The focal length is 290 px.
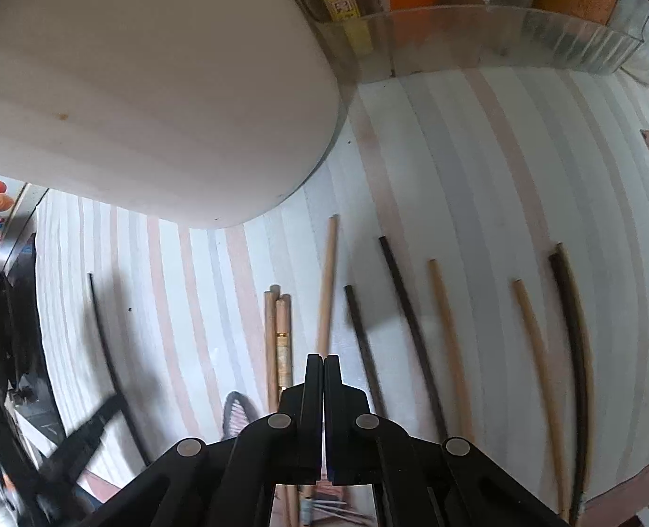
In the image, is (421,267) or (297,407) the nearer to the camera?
(297,407)

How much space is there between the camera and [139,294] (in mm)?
207

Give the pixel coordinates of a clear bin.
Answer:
[488, 35]

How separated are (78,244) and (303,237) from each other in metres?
0.287

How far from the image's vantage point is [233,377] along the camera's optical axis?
0.575 feet

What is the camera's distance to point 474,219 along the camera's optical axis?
0.141m

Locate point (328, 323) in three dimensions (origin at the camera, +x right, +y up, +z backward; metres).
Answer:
(0.002, -0.033, -0.159)

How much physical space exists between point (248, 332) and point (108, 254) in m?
0.178

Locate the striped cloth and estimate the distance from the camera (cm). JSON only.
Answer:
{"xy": [488, 167], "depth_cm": 13.9}

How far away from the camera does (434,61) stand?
0.144 metres

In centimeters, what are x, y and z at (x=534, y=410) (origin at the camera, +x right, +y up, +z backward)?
(12.4, -8.2, -12.0)

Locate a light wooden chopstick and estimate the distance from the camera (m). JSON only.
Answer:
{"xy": [328, 279], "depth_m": 0.161}

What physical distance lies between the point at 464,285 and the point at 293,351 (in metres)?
0.104

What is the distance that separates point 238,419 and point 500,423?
0.169 metres

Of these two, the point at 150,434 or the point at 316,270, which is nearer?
the point at 316,270

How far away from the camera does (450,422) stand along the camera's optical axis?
0.135 m

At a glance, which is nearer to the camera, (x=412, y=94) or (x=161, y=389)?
(x=412, y=94)

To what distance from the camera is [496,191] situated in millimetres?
137

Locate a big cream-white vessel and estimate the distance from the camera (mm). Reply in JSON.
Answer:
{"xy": [135, 87], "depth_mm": 55}

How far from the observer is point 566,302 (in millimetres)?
121

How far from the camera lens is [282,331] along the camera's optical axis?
16.7 centimetres
